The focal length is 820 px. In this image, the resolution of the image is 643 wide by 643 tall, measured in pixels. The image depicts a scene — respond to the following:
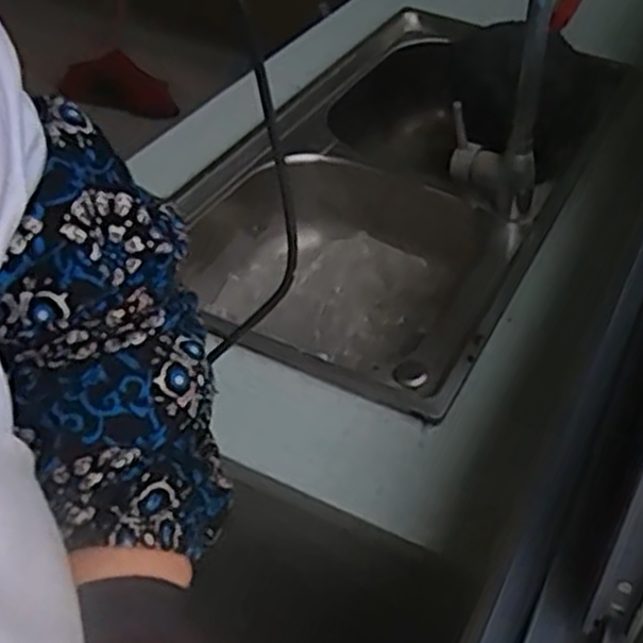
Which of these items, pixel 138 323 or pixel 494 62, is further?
pixel 494 62

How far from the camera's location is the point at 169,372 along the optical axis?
0.336m

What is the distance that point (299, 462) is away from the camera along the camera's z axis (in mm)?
698

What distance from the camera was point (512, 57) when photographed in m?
1.156

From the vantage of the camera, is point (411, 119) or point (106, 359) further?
point (411, 119)

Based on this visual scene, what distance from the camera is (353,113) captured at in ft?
4.352

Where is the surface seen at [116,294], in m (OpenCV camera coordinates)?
(-0.076, -0.011, 0.326)

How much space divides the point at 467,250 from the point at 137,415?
70.3 cm

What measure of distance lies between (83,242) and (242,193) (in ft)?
2.594

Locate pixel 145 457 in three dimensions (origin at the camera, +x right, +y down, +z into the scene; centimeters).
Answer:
(-6.3, 4.8, 31.8)

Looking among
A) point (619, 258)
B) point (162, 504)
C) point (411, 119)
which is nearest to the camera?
point (162, 504)

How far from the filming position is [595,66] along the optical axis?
1149 mm

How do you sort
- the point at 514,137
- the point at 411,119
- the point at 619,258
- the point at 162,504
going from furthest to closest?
the point at 411,119 > the point at 619,258 > the point at 514,137 > the point at 162,504

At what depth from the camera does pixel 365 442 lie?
71.2 centimetres

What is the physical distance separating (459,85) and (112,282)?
103.0 cm

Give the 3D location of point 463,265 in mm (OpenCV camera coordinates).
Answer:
(172, -69, 966)

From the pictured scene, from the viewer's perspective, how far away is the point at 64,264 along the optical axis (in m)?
0.305

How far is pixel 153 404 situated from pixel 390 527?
1.216 ft

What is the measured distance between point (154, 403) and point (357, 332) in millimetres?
670

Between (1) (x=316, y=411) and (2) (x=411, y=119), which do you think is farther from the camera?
(2) (x=411, y=119)

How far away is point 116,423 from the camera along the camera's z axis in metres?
0.315

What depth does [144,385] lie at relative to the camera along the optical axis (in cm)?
32.7
